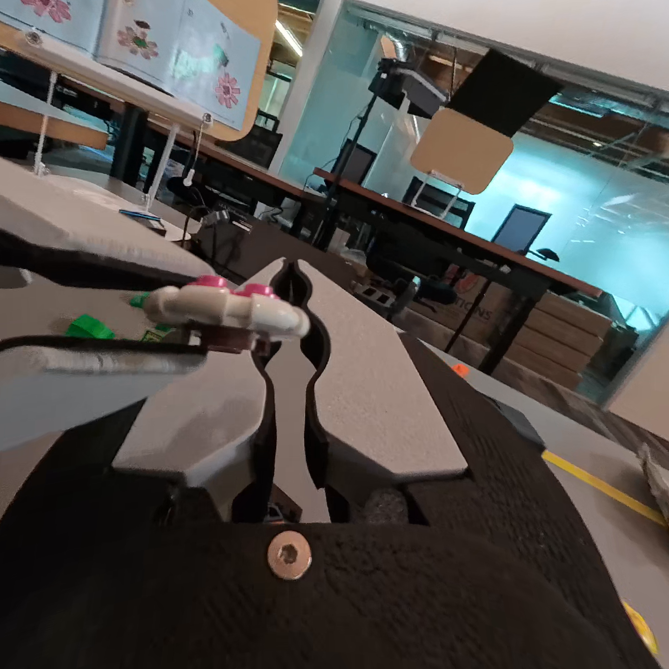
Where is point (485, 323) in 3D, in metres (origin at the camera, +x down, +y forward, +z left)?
(-0.159, 3.983, -1.466)

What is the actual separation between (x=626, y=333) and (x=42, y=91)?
465.5cm

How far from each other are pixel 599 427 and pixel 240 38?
11.939 feet

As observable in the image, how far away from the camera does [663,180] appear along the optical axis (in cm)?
324.6

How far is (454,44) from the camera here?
326.2 cm

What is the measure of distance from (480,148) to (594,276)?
2.679 meters

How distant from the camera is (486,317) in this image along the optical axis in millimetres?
3964

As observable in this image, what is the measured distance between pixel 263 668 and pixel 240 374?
50 mm

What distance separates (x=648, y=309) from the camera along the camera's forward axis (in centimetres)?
350.6

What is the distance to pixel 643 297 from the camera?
3.486 meters

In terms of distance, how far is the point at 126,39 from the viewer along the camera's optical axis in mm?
361

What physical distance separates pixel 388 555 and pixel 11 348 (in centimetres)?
6.0

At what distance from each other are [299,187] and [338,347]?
5.646ft

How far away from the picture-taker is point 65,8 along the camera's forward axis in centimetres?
33.1

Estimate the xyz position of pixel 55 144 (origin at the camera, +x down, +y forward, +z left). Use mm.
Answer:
(-350, 595, 515)

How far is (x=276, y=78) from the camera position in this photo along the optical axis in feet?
12.559

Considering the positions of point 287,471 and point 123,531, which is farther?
point 287,471

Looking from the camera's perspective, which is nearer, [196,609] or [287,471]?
[196,609]

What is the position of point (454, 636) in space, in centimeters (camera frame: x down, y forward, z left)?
(3.4, 4.9, -1.3)

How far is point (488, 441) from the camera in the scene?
0.075 m

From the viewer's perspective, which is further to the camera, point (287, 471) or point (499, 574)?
point (287, 471)
